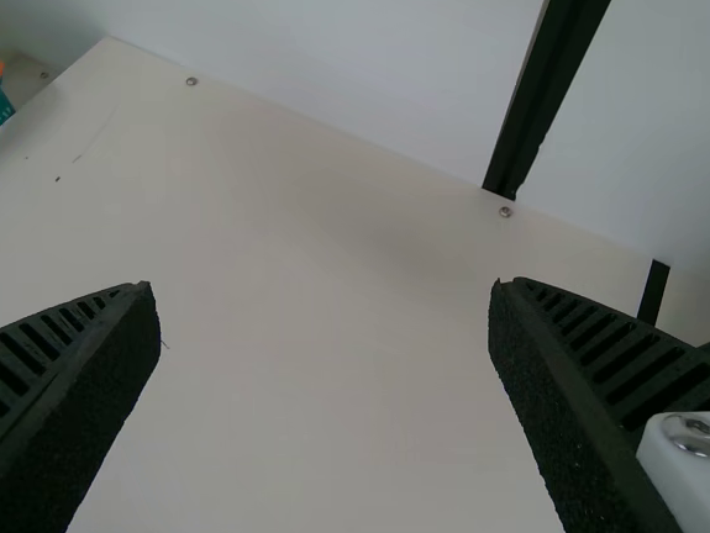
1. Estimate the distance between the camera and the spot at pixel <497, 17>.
384 mm.
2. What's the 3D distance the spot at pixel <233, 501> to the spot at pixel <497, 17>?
452 mm.
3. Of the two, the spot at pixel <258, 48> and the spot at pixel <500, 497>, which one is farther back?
The spot at pixel <258, 48>.
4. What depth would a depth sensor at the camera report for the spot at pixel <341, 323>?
479 mm.
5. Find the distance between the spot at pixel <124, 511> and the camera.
402 mm.
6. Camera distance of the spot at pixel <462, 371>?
456 mm.
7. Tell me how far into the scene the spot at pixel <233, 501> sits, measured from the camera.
406 mm.
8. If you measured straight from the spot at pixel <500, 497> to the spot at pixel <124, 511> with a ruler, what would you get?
314 mm.
